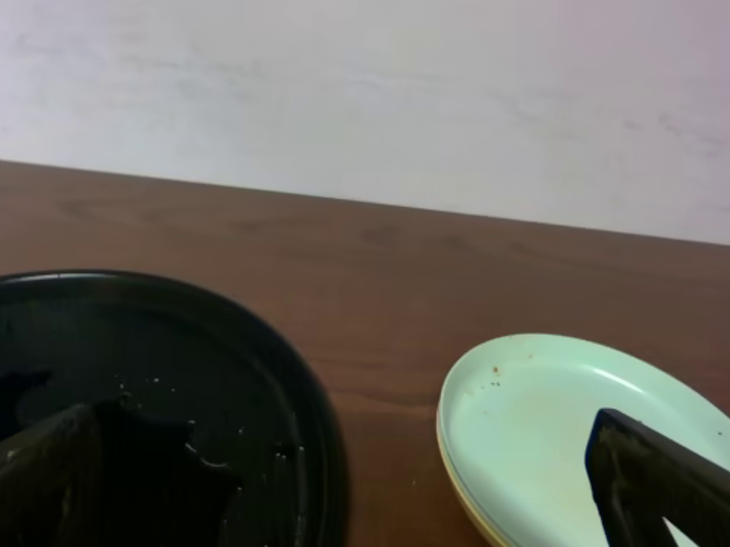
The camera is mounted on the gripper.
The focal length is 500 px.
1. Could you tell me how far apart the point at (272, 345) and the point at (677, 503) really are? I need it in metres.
0.292
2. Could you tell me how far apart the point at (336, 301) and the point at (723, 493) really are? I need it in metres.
0.360
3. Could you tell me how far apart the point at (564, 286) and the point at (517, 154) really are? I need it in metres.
0.171
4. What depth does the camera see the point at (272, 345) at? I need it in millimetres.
343
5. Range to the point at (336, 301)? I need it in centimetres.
42.2
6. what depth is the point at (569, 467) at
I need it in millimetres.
301
